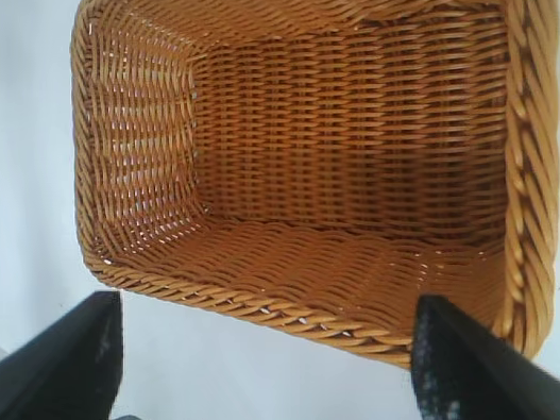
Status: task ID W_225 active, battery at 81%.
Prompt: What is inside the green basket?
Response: The basket is brown rather than green, and it is empty.

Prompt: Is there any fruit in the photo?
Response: No, there is no fruit in the photo.

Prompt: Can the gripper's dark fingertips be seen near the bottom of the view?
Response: Yes, two dark, blurry fingertips show near the bottom.

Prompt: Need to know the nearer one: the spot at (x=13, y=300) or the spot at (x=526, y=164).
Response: The spot at (x=526, y=164)

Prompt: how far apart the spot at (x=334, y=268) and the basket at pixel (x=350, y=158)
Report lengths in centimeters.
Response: About 6.8 cm

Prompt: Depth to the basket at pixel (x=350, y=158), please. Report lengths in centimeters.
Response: About 31.3 cm

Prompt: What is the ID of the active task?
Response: W_225

